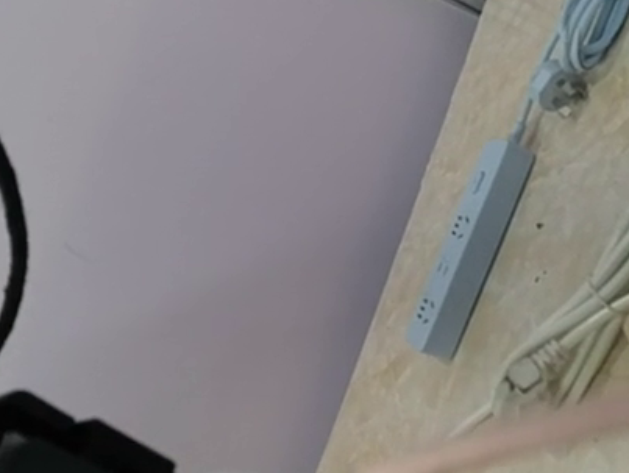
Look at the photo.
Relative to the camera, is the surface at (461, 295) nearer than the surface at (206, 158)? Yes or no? Yes
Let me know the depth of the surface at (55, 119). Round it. Approximately 29 inches
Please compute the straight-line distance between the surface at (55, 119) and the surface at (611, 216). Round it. Approximately 21 inches
